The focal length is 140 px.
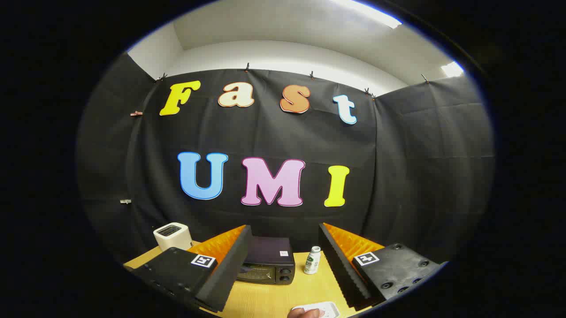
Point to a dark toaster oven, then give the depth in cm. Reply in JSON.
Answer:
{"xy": [268, 261], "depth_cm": 39.3}

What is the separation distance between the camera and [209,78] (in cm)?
80.6

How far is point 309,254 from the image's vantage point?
0.480 metres

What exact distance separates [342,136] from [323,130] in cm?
14.7

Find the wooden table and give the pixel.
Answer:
(273, 300)

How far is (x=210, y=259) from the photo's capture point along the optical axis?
0.200 ft

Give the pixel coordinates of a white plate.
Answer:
(325, 308)

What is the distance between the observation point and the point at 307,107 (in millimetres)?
914

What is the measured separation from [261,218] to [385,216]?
900 millimetres

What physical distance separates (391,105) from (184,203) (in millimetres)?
1843

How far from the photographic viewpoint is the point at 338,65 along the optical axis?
1072 millimetres

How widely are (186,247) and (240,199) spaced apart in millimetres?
470

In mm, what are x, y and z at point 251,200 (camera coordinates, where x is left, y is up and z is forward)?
(206, -238, 798)

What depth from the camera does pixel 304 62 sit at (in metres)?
1.006

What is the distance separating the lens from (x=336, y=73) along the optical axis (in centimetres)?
104.8

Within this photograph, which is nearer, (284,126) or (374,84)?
(284,126)

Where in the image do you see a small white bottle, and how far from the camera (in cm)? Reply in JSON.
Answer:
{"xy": [313, 260], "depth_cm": 45.7}

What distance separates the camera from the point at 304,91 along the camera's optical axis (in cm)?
92.1

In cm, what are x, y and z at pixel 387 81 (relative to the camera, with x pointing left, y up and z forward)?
(-126.3, 121.5, 118.0)

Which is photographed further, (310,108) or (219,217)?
(310,108)

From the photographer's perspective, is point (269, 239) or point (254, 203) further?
point (254, 203)

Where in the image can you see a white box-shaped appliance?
[173, 236]
